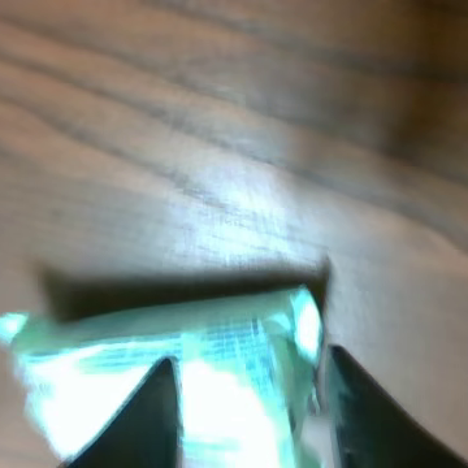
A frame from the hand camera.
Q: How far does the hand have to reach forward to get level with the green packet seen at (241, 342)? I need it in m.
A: 0.038 m along the approach axis.
